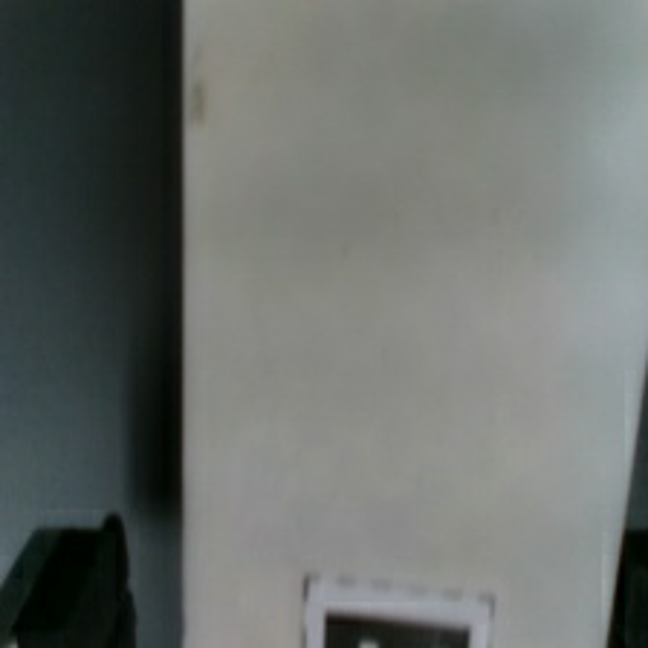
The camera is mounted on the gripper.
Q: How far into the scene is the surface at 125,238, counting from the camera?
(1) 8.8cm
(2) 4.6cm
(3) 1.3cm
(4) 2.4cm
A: (1)
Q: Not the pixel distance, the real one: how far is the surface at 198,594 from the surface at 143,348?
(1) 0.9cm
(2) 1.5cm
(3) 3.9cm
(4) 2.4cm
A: (3)
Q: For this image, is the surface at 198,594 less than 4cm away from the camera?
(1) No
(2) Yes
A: (1)
